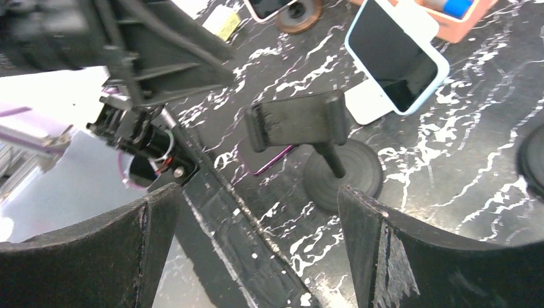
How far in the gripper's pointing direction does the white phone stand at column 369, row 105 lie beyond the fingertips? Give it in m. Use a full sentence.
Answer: Along where the gripper points, the separation between its tips and the white phone stand at column 369, row 105 is 0.241 m.
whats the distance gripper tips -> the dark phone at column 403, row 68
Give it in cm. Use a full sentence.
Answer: The dark phone at column 403, row 68 sits 26.2 cm from the gripper's fingertips.
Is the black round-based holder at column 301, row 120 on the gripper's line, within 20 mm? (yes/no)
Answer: no
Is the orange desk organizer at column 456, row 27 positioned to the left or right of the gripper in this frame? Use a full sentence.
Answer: To grasp the orange desk organizer at column 456, row 27, the jaws have to slide right.
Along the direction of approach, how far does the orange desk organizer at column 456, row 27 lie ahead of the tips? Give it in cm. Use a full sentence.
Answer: For the fingertips to be even with the orange desk organizer at column 456, row 27, the arm must advance 29.9 cm.
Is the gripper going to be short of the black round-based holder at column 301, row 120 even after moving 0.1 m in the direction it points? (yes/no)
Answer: no
